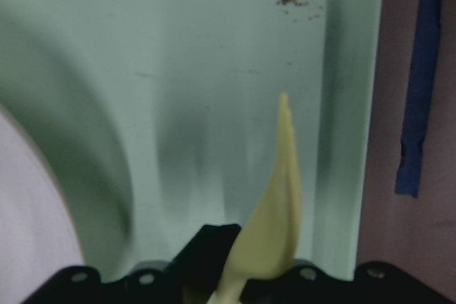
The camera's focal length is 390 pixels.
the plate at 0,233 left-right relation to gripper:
left
